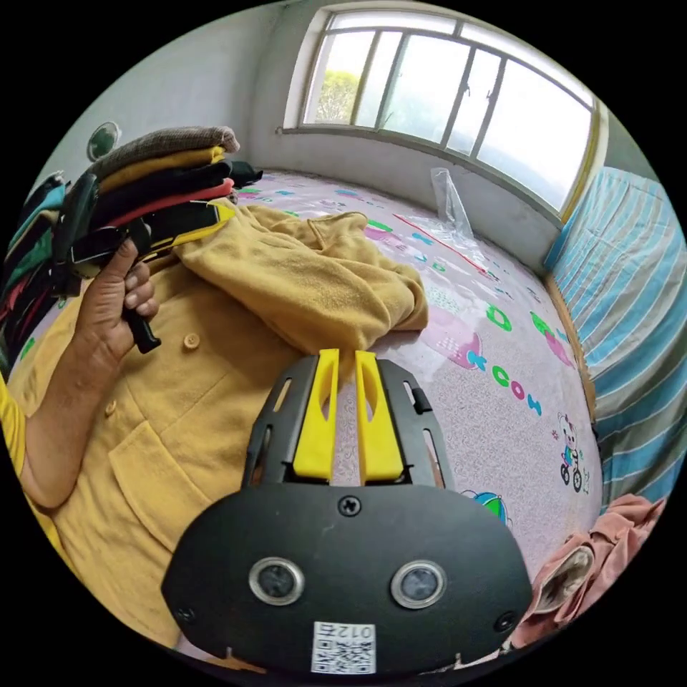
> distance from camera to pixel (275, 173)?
167.6 cm
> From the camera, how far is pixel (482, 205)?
122.6 cm
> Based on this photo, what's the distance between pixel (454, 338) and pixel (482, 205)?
174.9 cm
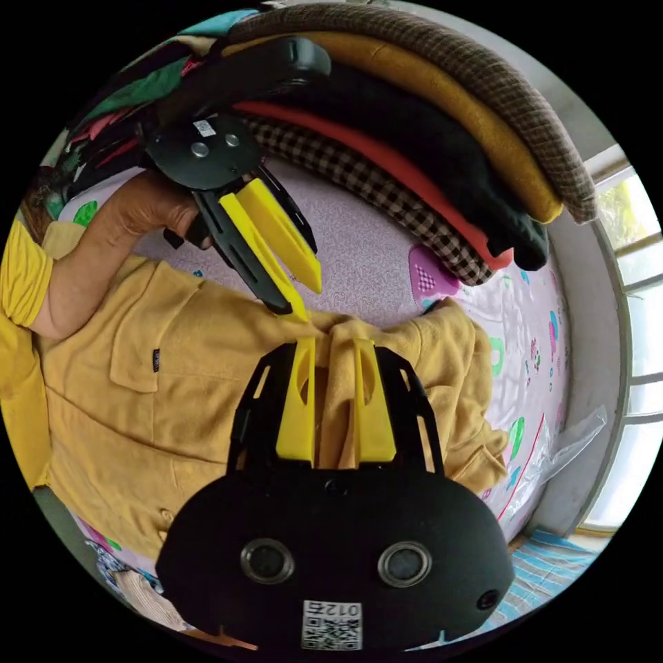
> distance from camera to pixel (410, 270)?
31.4 cm
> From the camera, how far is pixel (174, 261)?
21.0 cm
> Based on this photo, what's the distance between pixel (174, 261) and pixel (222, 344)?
15.8 cm
